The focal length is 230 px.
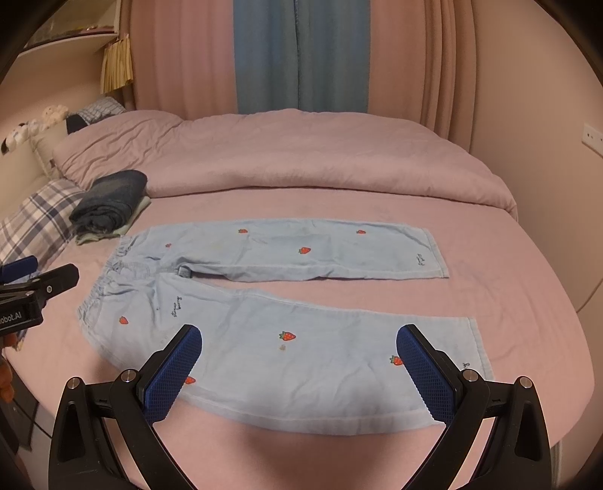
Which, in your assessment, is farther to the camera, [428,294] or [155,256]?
[155,256]

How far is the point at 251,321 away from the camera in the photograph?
227 mm

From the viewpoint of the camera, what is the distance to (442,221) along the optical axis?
366 millimetres

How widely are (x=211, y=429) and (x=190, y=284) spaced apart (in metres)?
0.171

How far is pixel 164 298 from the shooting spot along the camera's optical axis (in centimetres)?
24.9

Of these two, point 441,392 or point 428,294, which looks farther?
point 428,294

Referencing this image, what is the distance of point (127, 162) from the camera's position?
55.7 cm

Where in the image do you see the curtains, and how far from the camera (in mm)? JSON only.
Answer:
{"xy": [302, 57], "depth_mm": 736}

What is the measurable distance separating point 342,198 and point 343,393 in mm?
331

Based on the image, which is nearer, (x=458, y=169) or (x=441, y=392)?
(x=441, y=392)

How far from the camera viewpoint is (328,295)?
25.3 centimetres

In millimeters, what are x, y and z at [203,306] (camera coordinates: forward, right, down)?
(239, -106, 54)

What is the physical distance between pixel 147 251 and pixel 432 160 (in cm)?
60.7

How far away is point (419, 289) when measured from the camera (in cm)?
24.9

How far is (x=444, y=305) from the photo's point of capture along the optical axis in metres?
0.233

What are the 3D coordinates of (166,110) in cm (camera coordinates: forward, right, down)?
(87.1, -67.9, -74.7)

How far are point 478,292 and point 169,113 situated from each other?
124.8 cm

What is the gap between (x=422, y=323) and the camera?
0.214m
